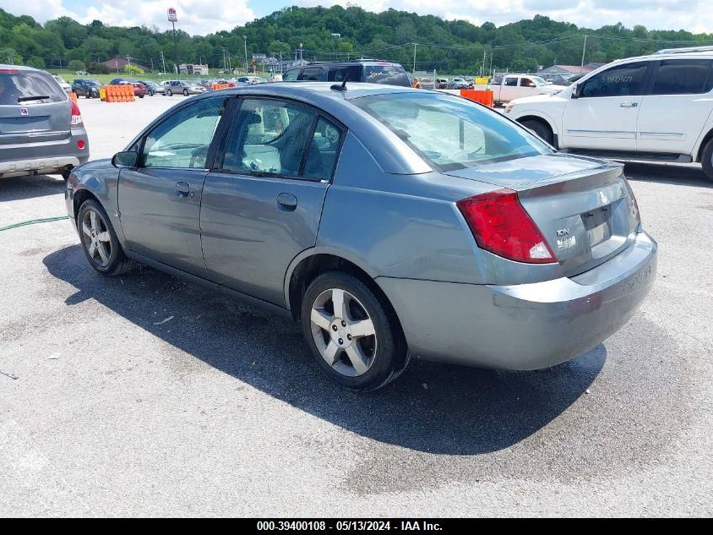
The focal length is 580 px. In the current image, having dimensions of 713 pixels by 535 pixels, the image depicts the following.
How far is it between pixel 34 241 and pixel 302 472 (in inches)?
199

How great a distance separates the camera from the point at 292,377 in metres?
3.44

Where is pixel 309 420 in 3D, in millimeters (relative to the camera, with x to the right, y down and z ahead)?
(-242, 787, 3002)

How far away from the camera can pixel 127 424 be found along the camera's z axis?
2.98m

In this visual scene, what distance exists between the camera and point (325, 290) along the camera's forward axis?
124 inches

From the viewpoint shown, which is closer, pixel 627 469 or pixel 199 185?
pixel 627 469

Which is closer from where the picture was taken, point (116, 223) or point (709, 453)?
point (709, 453)

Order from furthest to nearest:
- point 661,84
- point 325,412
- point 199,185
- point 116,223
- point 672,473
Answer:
point 661,84 → point 116,223 → point 199,185 → point 325,412 → point 672,473

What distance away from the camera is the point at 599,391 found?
10.6ft

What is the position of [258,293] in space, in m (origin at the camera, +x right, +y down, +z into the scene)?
(-0.61, 0.16, 3.62)

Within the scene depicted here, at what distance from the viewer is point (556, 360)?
2.72m

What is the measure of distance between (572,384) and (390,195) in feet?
5.07

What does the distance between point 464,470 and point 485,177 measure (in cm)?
138

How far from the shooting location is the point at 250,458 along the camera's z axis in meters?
2.70

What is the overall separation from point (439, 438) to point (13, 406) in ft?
7.52

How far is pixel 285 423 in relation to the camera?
2978 millimetres

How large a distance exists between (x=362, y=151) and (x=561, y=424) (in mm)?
1713

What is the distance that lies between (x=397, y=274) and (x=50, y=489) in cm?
179

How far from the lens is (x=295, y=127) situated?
342 cm

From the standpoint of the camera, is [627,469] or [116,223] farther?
[116,223]

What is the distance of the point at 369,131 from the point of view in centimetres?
306

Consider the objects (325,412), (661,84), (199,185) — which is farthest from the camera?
(661,84)

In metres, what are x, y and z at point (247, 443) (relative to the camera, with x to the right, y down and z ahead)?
(-0.53, 0.85, 2.81)
